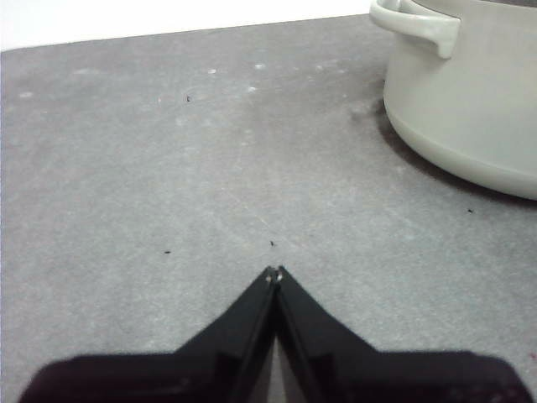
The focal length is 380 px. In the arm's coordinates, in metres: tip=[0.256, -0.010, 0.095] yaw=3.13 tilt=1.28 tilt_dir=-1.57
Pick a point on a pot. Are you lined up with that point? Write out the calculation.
Pot: at (461, 86)
Spot straight below the gripper: (282, 400)
Gap right in the picture ≈ 0.123 m
Gap up in the picture ≈ 0.154 m
Picture right, in the arm's axes = (cos(yaw), sin(yaw)) = (cos(3.13), sin(3.13)) = (-1.000, 0.012)
Picture up, in the arm's axes = (-sin(yaw), cos(yaw)) = (-0.012, -1.000)
Move = gap right × picture right + gap up × picture up = 0.123 × (-1.000, 0.012) + 0.154 × (-0.012, -1.000) = (-0.125, -0.153) m
Goal = tip + move = (0.256, -0.010) + (-0.125, -0.153) = (0.131, -0.163) m
Length of the move = √((-0.125)² + (-0.153)²) = 0.198 m
Lined up (within 0.02 m)? 0.198 ≥ 0.02, so no
